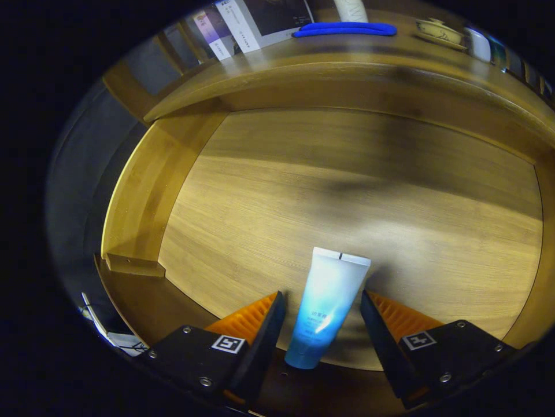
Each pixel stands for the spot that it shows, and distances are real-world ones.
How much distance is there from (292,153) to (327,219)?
9.1 cm

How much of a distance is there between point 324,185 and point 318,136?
68 mm

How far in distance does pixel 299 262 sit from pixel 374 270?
0.063m

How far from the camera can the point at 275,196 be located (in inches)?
7.23

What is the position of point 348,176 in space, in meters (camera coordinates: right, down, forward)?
(0.064, -0.034, 0.161)

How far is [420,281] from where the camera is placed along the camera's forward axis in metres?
0.108

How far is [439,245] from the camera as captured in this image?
11.0cm

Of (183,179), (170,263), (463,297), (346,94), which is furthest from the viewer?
(183,179)

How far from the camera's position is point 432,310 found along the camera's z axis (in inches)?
3.68

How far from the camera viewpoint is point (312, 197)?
0.169 meters

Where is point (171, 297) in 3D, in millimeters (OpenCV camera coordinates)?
(-127, 109, 165)

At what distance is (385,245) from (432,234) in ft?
0.143

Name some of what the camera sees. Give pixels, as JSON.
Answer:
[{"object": "booklet", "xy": [258, 20]}, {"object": "saucer", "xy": [438, 32]}, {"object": "countertop", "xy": [348, 58]}]

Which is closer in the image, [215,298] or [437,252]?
[437,252]

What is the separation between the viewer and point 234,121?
25.4cm

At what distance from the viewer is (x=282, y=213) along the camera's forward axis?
0.175 metres

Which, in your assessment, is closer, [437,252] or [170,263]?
[437,252]

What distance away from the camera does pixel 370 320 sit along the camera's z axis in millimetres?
95
